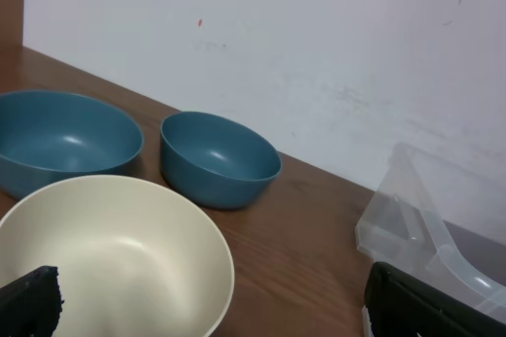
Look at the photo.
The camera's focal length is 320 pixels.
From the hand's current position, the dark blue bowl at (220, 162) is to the right.
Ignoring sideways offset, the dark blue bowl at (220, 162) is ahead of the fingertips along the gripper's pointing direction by 37.5cm.
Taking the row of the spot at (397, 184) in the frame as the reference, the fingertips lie below it.
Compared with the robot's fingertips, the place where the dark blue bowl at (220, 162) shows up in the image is higher.
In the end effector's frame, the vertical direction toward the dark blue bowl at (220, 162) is down.
